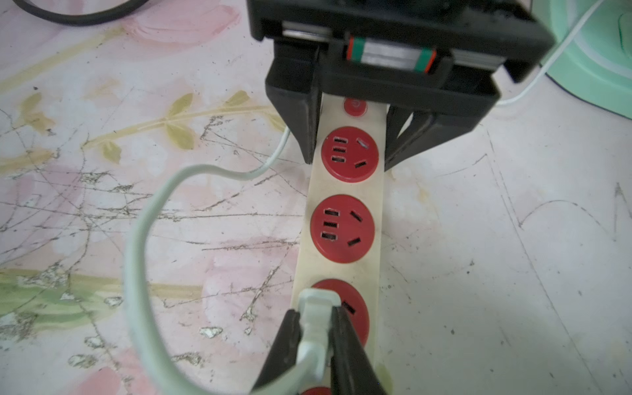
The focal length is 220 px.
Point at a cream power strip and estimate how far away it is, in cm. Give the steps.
Pixel: (344, 191)
Edge pixels: (302, 228), (381, 231)
Apparent span = √((381 - 302)² + (231 - 228)²) = 79 px
Physical span ≈ 4.7 cm
Depth = focal length × physical span / apparent span = 220 × 4.7 / 79 = 13.1 cm
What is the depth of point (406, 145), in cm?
12.3
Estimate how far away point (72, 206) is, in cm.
15.9
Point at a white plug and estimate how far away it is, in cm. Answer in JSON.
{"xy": [318, 308], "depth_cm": 8.9}
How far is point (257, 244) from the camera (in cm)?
15.7
